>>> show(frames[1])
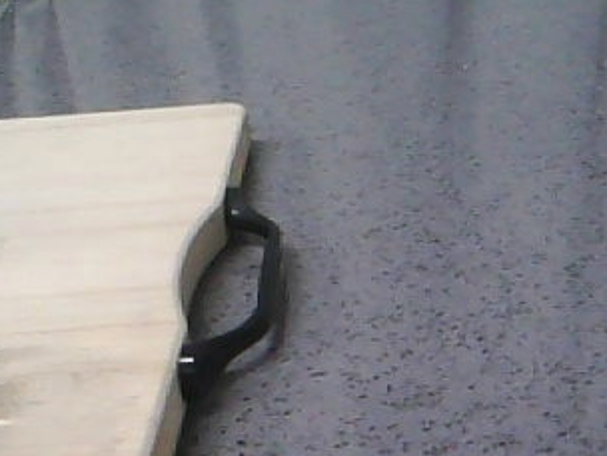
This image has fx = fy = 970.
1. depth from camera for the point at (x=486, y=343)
~27.3 centimeters
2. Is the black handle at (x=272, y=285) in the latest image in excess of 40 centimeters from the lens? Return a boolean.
False
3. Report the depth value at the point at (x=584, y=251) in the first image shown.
~31.4 centimeters
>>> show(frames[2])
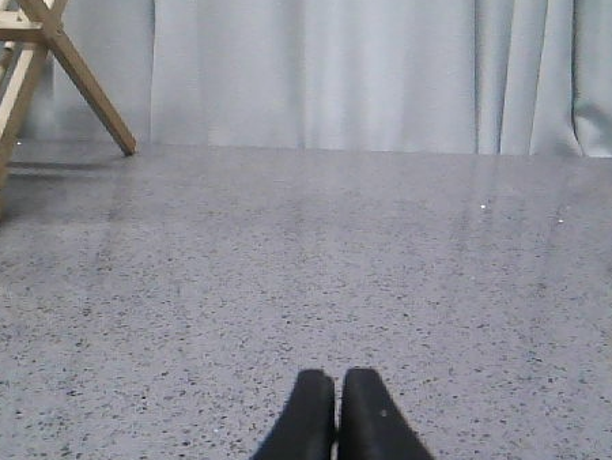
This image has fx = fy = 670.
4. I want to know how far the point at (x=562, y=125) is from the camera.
~74.0 centimeters
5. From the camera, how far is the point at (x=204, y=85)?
~77.0 centimeters
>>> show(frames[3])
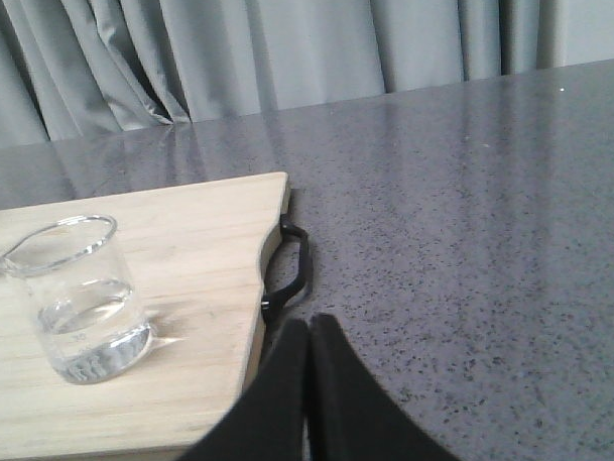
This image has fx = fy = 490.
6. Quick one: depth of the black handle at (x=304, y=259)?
~30.4 centimeters
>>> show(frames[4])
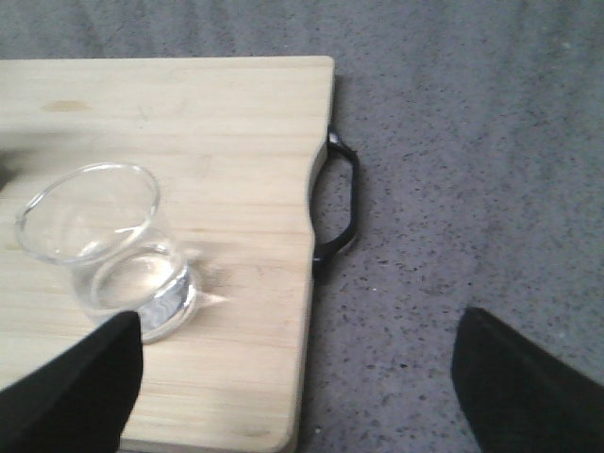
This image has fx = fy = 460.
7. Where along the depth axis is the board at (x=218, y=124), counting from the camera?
~29.9 centimeters
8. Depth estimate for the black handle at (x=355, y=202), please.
~25.2 centimeters
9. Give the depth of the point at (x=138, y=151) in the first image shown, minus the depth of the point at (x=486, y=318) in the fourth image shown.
27.4 centimeters
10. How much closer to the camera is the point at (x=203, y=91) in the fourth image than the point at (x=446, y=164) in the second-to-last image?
10.4 centimeters
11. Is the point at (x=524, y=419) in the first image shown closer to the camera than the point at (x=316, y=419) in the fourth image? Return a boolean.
False
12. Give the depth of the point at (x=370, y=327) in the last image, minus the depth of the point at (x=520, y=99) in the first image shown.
-23.7 centimeters
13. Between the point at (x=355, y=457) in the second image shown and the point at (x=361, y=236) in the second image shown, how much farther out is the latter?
~41.6 centimeters
